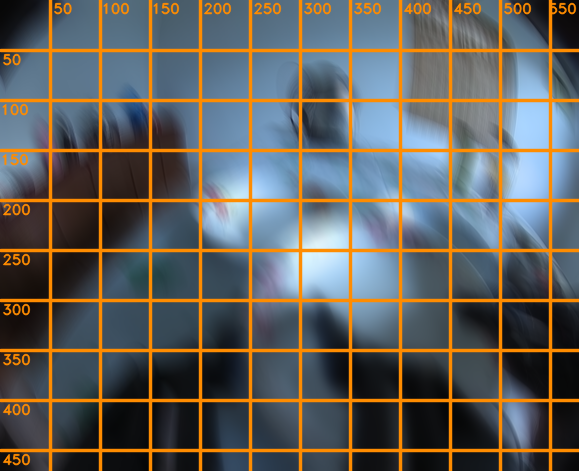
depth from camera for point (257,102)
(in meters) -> 1.67
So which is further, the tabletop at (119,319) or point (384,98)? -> point (384,98)
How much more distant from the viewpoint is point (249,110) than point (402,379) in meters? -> 1.67
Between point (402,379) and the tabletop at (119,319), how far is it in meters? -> 0.20
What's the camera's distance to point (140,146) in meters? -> 1.51
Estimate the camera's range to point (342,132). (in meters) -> 0.58
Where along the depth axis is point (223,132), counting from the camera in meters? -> 1.92
